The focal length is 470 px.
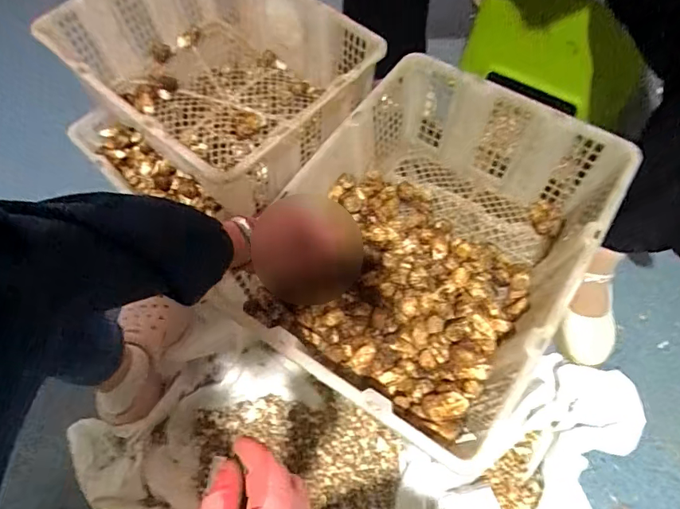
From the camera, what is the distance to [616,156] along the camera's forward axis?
2.011ft

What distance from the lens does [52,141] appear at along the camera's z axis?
2.873 ft

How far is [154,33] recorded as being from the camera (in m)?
0.93

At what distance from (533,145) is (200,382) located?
640 millimetres

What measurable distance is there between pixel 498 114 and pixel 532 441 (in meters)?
0.50

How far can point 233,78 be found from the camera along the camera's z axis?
3.057 ft

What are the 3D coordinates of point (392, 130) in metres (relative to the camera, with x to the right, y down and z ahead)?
(0.082, -0.194, 0.740)

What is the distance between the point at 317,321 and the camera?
2.003 feet

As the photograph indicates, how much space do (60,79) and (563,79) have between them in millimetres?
932

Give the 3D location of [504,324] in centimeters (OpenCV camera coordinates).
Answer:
(20.7, 8.8, 59.3)

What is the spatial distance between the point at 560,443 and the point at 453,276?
0.32 meters

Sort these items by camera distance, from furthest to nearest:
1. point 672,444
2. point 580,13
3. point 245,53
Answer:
point 245,53, point 580,13, point 672,444

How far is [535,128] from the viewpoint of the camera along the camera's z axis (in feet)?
2.19

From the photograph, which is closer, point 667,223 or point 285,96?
point 667,223

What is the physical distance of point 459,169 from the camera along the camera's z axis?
31.02 inches

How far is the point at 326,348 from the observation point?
0.57 metres

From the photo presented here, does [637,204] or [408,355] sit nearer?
[408,355]

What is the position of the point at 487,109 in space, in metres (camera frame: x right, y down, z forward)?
(0.221, -0.217, 0.705)

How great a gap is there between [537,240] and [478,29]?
492 mm

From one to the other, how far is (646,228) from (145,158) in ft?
2.75

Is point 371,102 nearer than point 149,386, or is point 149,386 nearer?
point 371,102

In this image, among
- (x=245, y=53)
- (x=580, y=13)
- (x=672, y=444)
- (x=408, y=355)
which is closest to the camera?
(x=408, y=355)

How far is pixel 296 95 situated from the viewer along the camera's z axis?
87.4 cm
